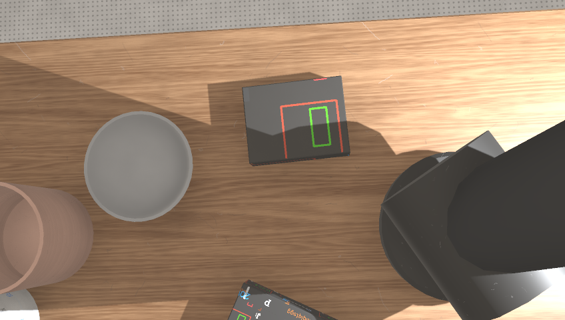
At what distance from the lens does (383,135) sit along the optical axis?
573mm

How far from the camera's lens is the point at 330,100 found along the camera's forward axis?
0.551 m

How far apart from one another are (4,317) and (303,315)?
255 mm

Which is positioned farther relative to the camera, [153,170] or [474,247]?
[153,170]

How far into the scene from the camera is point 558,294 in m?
0.545

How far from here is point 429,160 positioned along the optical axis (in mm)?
533

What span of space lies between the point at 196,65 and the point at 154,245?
180mm

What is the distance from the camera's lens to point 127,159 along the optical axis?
23.03 inches

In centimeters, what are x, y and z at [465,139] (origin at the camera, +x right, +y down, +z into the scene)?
(17.1, -2.0, 56.6)

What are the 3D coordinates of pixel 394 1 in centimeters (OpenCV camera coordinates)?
(25.6, -36.4, 138.8)

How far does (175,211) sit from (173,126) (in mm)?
82

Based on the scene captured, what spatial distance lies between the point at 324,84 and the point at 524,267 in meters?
0.251

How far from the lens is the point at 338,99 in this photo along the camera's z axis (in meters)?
0.551

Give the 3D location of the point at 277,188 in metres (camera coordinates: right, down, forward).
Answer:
(-0.005, 0.027, 0.575)

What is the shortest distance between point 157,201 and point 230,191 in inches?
2.75

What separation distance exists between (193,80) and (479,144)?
0.288 m

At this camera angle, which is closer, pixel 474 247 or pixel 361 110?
pixel 474 247

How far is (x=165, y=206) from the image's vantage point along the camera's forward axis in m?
0.562

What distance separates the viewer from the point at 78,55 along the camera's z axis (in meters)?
0.605

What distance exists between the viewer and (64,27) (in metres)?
1.443
